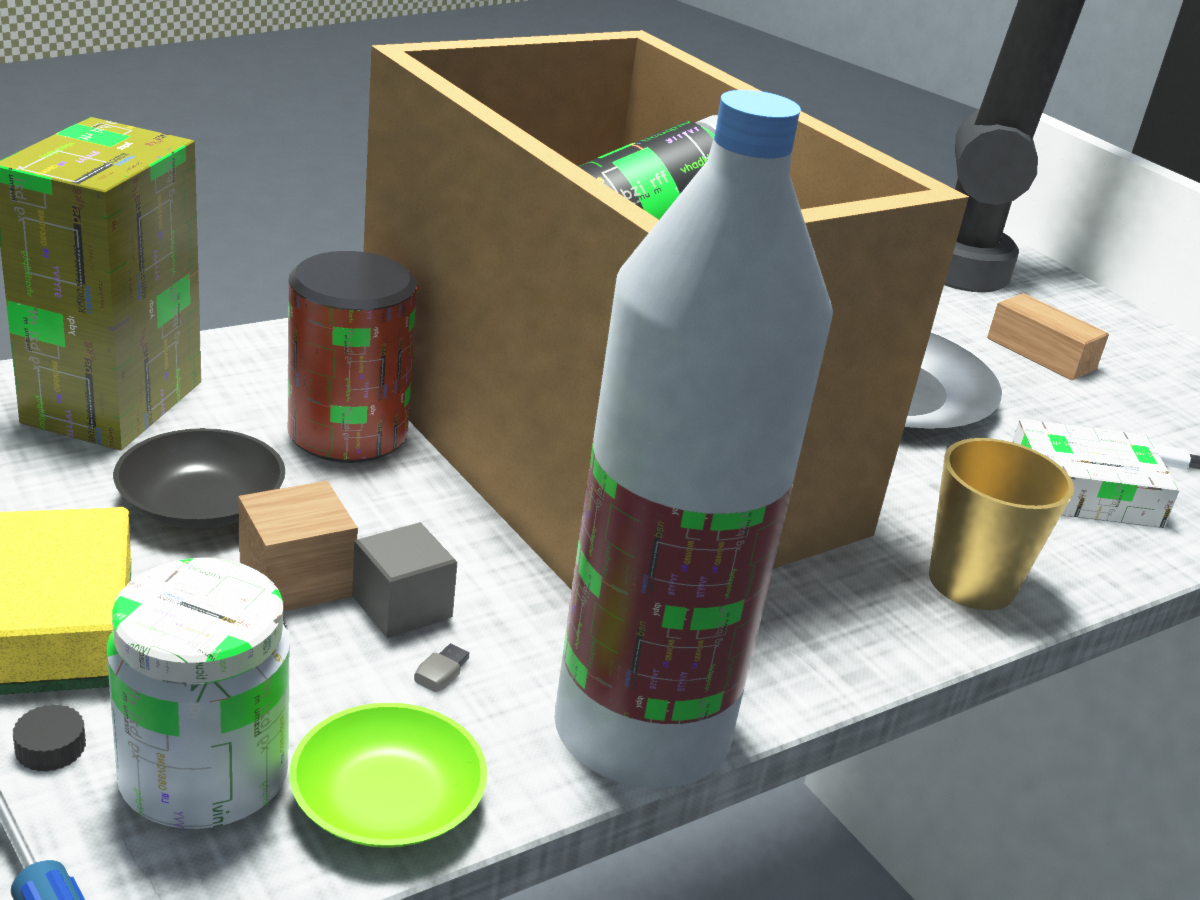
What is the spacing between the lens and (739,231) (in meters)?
0.519

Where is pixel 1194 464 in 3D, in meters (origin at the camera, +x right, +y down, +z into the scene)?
(0.413, 0.010, 0.963)

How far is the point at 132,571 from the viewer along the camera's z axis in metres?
0.729

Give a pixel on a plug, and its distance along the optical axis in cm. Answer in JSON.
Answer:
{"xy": [441, 668], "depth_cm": 68.2}

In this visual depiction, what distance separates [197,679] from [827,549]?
0.408 metres

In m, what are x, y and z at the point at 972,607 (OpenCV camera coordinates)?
(0.213, 0.090, 0.795)

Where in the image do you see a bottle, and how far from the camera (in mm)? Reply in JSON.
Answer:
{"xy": [693, 459], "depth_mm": 549}

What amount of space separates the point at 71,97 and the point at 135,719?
10.893 ft

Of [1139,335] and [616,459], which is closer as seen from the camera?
[616,459]

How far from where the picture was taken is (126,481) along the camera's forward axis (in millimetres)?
770

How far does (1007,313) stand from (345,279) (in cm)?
54.6

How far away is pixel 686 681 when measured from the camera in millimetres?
610

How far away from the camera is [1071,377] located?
1.062 metres

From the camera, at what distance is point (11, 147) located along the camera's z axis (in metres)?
3.183

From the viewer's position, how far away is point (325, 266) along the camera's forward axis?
2.678ft

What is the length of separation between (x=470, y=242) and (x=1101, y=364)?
22.40 inches

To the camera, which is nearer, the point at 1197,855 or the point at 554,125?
the point at 554,125

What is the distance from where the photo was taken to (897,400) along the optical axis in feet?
2.588

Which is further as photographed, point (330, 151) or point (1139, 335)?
point (330, 151)
